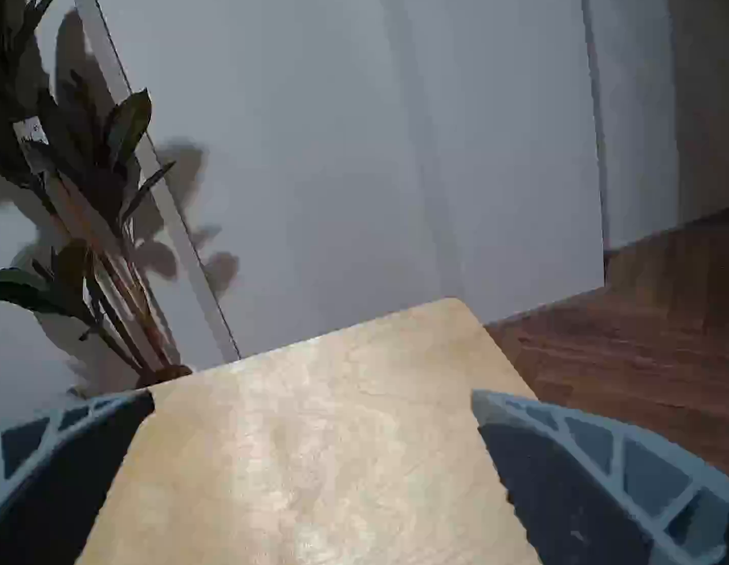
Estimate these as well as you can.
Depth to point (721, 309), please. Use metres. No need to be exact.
1.4
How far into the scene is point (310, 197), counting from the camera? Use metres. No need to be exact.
1.6
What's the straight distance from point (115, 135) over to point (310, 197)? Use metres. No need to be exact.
0.6
